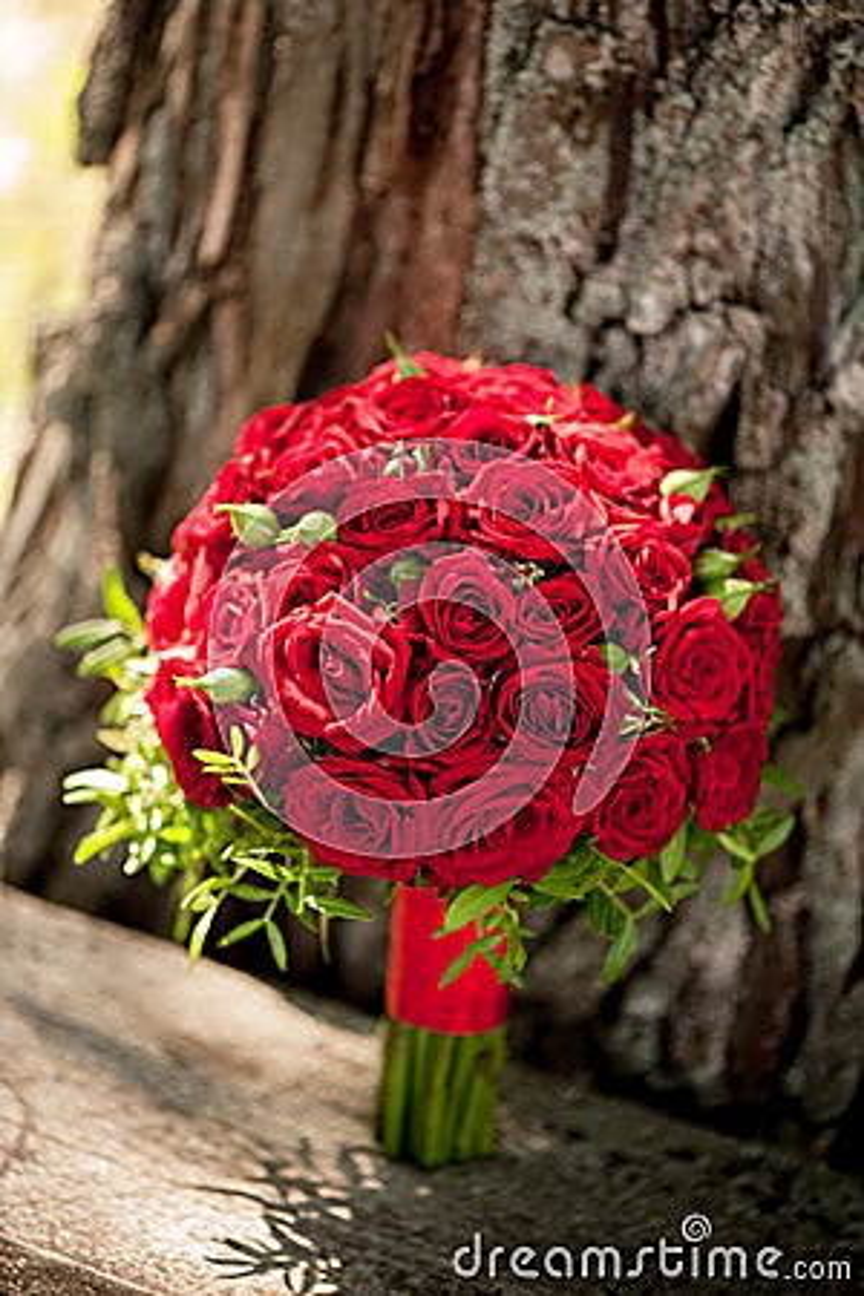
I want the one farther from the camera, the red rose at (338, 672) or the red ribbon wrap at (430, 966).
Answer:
red ribbon wrap
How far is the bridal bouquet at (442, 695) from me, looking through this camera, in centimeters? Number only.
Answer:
85.4
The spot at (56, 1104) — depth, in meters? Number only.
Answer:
0.998
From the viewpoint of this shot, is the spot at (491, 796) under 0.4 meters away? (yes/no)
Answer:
no
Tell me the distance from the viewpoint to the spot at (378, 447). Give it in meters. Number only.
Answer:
0.912
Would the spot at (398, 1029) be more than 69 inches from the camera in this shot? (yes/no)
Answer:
no
